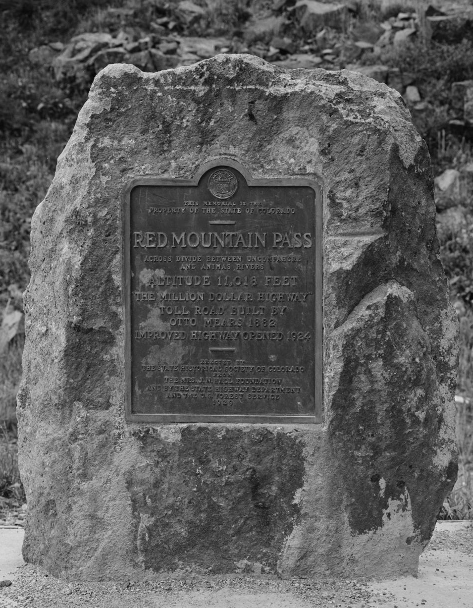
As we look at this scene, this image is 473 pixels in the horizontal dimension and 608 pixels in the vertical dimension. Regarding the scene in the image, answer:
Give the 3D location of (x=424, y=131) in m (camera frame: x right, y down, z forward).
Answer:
(2.63, -2.41, 11.38)

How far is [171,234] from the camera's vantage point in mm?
3956

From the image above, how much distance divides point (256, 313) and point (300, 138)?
34.3 inches

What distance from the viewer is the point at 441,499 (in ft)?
13.2

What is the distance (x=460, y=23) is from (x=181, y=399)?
35.6 feet

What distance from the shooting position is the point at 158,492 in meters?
3.94

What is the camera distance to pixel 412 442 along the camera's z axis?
12.9 feet

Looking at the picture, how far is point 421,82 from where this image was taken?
12.2m

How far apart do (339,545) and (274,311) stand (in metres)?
1.19

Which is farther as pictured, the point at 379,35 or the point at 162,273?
the point at 379,35

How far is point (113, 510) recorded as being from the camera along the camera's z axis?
3.94 m

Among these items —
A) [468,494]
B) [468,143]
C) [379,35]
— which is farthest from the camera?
[379,35]

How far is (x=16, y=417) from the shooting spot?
6933mm

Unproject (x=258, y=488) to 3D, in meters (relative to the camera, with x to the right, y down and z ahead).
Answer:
(0.11, 0.89, 3.92)

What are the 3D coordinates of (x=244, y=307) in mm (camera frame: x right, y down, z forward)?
(39, 17, 3975)

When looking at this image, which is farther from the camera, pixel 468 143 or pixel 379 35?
pixel 379 35

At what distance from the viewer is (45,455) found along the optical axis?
400 centimetres

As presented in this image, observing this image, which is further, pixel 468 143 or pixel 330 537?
pixel 468 143

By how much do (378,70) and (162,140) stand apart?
9060 millimetres

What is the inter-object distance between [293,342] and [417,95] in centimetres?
888

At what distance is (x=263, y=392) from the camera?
156 inches

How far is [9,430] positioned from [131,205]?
3501mm

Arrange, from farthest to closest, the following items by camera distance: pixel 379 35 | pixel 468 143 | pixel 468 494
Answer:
pixel 379 35, pixel 468 143, pixel 468 494
